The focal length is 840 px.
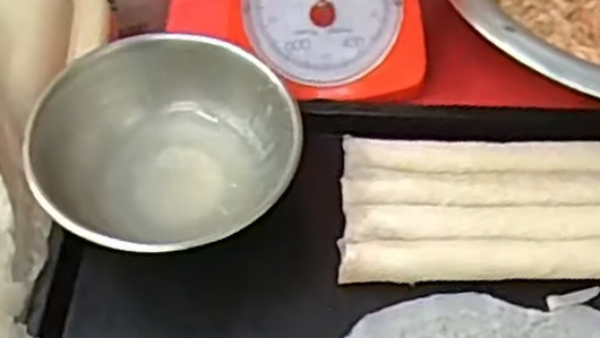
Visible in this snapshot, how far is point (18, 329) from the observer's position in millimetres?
461

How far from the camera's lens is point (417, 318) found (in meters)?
0.482

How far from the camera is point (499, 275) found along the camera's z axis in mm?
487

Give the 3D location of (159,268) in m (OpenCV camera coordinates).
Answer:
(-0.085, 0.060, 0.509)

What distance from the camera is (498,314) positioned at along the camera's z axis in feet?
1.585

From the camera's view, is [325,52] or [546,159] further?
[325,52]

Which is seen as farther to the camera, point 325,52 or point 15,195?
point 325,52

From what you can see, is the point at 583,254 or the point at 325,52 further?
the point at 325,52

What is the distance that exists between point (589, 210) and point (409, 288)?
121 millimetres

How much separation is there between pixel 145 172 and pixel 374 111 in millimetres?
155

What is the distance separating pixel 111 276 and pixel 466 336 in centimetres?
21.2

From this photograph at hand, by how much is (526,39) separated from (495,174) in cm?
8.5

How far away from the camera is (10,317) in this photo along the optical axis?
461 millimetres

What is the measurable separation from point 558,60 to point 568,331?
0.525ft

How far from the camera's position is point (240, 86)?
53.2 cm

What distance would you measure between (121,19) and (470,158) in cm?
39.1

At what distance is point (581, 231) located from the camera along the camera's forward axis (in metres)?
0.494

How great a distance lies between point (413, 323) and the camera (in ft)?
1.577

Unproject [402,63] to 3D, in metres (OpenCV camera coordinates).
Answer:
(0.070, -0.072, 0.576)

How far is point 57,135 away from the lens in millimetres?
502

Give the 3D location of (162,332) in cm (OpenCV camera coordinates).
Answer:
(-8.0, 9.6, 49.3)
